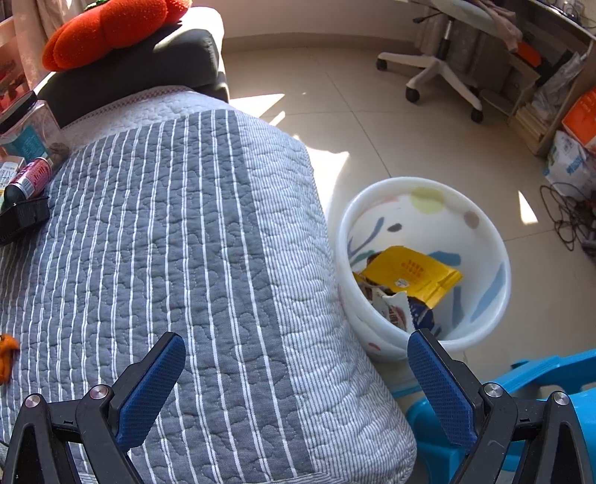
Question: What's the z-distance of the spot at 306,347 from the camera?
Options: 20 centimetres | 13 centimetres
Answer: 20 centimetres

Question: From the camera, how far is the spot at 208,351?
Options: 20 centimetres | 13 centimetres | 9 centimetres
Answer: 20 centimetres

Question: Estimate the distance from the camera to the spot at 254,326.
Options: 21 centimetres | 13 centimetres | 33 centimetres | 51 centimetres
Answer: 21 centimetres

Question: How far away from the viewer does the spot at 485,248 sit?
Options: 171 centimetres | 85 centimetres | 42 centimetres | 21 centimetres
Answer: 21 centimetres

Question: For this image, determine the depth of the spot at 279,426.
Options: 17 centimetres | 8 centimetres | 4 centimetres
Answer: 17 centimetres

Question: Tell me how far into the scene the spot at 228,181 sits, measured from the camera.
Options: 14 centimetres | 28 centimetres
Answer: 28 centimetres

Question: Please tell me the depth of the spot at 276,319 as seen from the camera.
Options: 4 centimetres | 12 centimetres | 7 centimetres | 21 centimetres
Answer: 21 centimetres

